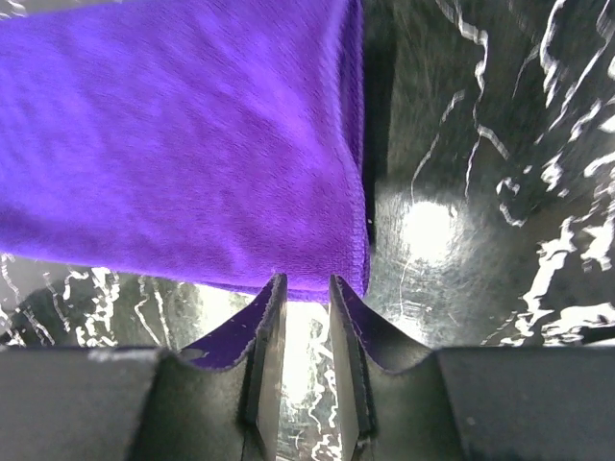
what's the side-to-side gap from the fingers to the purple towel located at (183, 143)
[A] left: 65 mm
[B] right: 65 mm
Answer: A
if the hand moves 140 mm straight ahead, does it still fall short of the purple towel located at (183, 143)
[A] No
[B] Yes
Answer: A
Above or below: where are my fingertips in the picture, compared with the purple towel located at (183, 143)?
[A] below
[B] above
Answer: A
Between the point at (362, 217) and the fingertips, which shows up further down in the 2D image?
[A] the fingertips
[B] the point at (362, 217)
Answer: A
